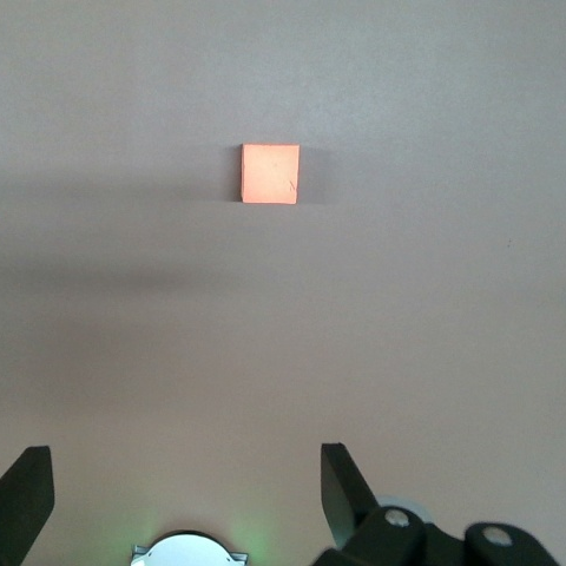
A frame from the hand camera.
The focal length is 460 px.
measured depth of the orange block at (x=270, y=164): 49 cm
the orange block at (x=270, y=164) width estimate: 6 cm
